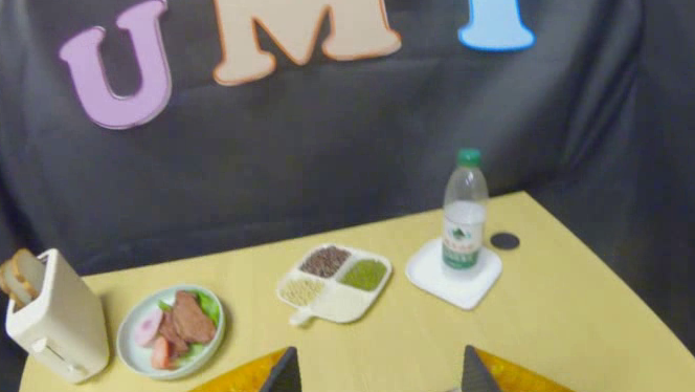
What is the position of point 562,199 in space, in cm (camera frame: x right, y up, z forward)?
(61.5, 0.1, 85.1)

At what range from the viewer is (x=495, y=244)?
618 millimetres

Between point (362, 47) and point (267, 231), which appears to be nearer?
point (362, 47)

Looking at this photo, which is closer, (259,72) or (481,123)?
(259,72)

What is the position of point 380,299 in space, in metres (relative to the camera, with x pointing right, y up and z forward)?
(0.049, -0.186, 0.516)

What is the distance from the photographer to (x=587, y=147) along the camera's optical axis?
0.74 meters

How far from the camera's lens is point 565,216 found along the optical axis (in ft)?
2.87

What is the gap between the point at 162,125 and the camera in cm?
63.0

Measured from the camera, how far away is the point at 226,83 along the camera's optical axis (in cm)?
60.8

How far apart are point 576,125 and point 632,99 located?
229 mm

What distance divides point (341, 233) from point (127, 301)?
491 mm

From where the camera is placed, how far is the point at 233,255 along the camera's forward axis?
0.68 meters

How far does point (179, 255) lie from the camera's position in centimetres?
79.7

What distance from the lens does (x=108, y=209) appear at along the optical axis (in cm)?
70.3

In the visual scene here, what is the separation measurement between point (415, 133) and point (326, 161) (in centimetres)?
20.0

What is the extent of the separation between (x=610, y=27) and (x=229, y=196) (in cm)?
105.1

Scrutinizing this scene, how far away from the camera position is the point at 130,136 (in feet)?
2.06

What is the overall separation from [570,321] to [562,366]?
3.84 inches

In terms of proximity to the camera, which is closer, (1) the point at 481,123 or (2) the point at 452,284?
(2) the point at 452,284

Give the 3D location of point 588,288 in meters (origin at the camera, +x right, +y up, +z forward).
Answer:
(0.407, -0.174, 0.458)

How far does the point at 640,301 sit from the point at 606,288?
2.84 inches
